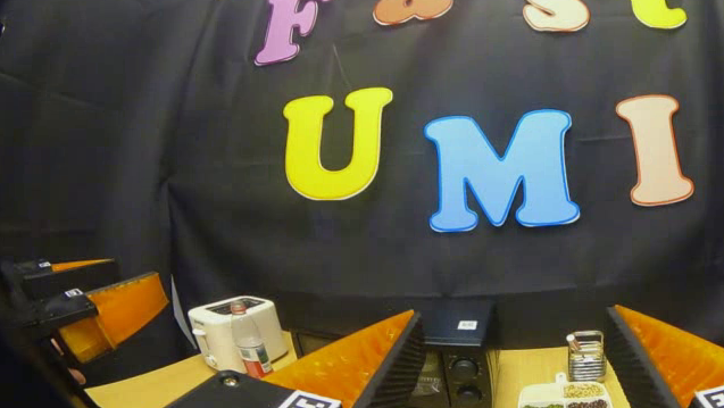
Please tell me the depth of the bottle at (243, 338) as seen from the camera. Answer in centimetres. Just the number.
66.1

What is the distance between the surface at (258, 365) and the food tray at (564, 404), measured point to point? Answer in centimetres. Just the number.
56.3

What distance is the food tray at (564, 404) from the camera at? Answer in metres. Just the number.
0.455

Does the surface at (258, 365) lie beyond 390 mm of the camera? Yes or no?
yes

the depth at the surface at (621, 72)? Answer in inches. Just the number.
25.8

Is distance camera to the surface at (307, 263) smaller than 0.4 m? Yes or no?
no

